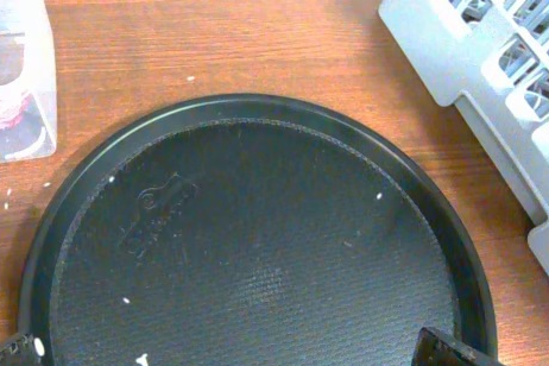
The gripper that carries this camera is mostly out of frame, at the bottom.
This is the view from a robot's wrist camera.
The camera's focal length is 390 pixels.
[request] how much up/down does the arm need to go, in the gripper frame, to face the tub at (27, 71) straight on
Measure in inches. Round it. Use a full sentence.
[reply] Relative to where the jaws point in the wrist view, the tub at (27, 71) is 2 inches up.
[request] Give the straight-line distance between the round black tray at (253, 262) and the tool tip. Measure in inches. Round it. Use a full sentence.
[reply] Measured at the fingertips, my distance to the round black tray at (253, 262) is 9 inches.
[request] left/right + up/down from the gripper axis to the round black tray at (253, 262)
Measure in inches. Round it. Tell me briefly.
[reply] You'd move 1 inch right and 4 inches down.
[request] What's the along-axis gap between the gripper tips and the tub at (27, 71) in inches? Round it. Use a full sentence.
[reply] Ignoring sideways offset, the tub at (27, 71) is ahead of the fingertips along the approach axis by 8 inches.
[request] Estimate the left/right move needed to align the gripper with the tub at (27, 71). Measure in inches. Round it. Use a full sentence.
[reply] The sideways correction needed to align the end effector with the tub at (27, 71) is 5 inches left.
